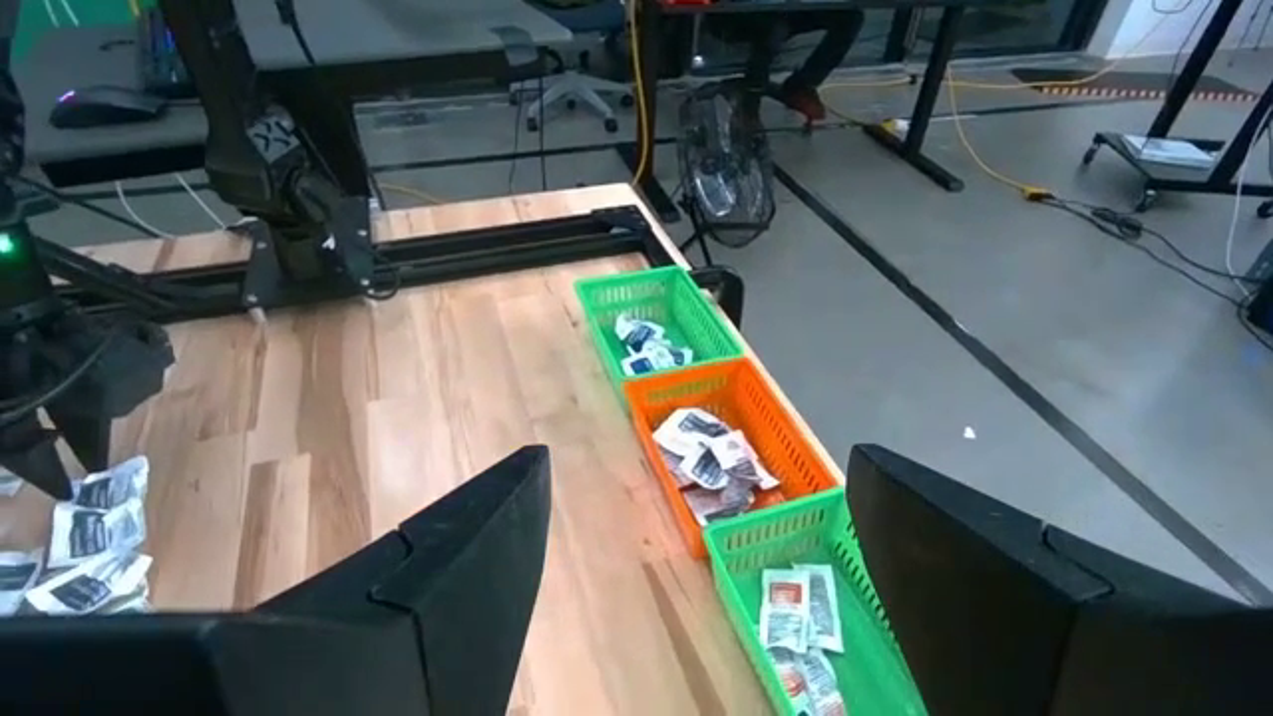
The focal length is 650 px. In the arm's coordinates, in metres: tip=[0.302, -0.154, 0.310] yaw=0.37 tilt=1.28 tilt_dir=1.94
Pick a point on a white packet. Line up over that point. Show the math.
White packet: pixel (784, 583)
Going straight down, the gripper lands: below the picture
Offset right in the picture ≈ 0.090 m
Offset up in the picture ≈ 0.179 m
Picture right, in the arm's axes = (cos(yaw), sin(yaw)) = (cos(0.37), sin(0.37)) = (0.932, 0.362)
Picture up, in the arm's axes = (-sin(yaw), cos(yaw)) = (-0.362, 0.932)
Move = offset right · picture right + offset up · picture up = 0.090 · (0.932, 0.362) + 0.179 · (-0.362, 0.932) = (0.019, 0.199) m
Target = tip + move = (0.302, -0.154) + (0.019, 0.199) = (0.321, 0.045) m
Length of the move = √(0.019² + 0.199²) = 0.200 m
Lined up already (within 0.02 m)? 0.200 ≥ 0.02, so no
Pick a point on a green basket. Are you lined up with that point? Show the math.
Green basket: pixel (788, 534)
Going straight down, the gripper lands: below the picture
Offset right in the picture ≈ 0.092 m
Offset up in the picture ≈ 0.201 m
Picture right, in the arm's axes = (cos(yaw), sin(yaw)) = (cos(0.37), sin(0.37)) = (0.932, 0.362)
Picture up, in the arm's axes = (-sin(yaw), cos(yaw)) = (-0.362, 0.932)
Move = offset right · picture right + offset up · picture up = 0.092 · (0.932, 0.362) + 0.201 · (-0.362, 0.932) = (0.013, 0.221) m
Target = tip + move = (0.302, -0.154) + (0.013, 0.221) = (0.315, 0.067) m
Length of the move = √(0.013² + 0.221²) = 0.221 m
Lined up (within 0.02 m)? 0.221 ≥ 0.02, so no
